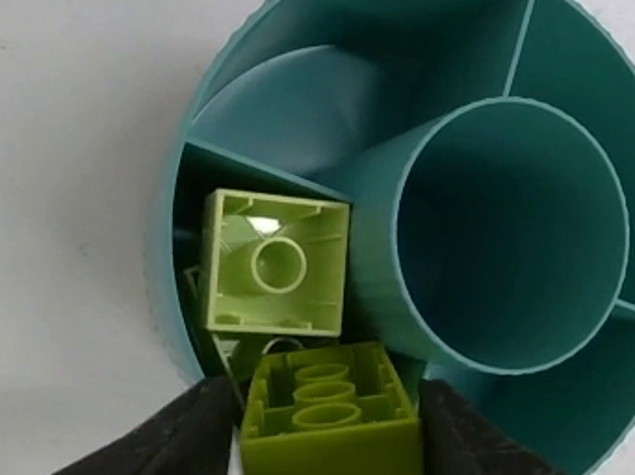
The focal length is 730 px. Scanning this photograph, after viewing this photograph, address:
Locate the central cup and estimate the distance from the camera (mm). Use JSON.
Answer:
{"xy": [511, 231], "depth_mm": 207}

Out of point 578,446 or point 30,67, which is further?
point 30,67

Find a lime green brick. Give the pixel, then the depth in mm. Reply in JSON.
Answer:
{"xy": [329, 438], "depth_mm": 119}

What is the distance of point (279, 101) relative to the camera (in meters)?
0.238

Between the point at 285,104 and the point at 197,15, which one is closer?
the point at 285,104

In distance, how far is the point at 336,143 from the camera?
0.244 meters

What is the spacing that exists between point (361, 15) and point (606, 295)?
107mm

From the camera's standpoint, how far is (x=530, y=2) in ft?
0.627

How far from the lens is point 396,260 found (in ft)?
0.495

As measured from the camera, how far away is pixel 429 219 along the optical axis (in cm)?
24.3

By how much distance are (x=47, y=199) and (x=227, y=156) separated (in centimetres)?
10.3

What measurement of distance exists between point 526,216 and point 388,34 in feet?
0.240

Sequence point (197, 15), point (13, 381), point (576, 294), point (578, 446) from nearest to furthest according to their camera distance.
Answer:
point (576, 294) < point (578, 446) < point (13, 381) < point (197, 15)

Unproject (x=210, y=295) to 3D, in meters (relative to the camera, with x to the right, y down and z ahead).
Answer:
(-0.023, 0.013, 0.155)

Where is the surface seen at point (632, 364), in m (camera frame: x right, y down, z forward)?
(0.093, 0.037, 0.207)

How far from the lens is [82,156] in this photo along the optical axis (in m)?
0.245

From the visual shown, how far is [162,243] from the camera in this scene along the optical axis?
0.529ft

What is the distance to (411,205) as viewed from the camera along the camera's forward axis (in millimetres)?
243

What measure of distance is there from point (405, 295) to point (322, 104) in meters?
0.108
